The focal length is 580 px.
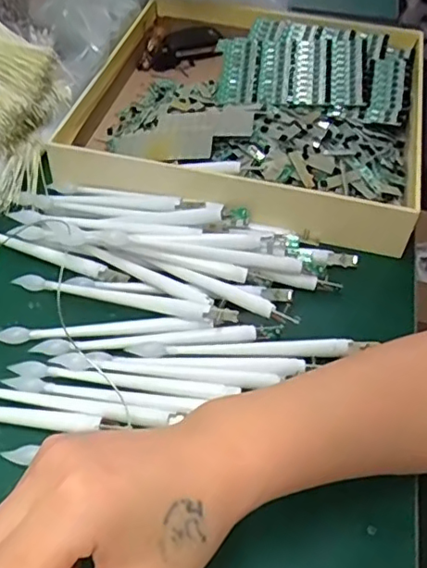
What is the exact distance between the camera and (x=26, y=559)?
188mm

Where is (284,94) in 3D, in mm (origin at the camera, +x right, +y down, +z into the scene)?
(62, -165, 509)

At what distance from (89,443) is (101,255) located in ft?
0.668

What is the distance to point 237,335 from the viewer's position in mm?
374

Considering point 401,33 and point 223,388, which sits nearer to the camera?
point 223,388

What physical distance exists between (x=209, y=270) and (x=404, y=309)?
0.464 feet

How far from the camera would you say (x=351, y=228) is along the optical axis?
43.0 centimetres

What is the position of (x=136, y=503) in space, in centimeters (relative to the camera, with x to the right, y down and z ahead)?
(-2.8, 7.9, 20.6)

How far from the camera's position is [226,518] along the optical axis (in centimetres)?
23.2

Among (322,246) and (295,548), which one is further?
(322,246)

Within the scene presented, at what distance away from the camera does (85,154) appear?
1.426 feet

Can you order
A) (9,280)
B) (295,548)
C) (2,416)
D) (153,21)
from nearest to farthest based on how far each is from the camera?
(295,548), (2,416), (9,280), (153,21)

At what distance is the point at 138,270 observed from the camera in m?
0.400

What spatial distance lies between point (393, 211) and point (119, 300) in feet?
0.647

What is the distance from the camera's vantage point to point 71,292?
39.0cm

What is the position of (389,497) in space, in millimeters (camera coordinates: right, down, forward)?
(94, 114, 314)

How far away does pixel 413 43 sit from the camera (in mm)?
540

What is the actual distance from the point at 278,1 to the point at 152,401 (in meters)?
0.486

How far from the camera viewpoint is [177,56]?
1.879 ft

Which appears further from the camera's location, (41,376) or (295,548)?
(41,376)

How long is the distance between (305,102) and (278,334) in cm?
22.8

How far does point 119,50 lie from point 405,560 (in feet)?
1.498

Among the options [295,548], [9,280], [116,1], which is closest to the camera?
[295,548]
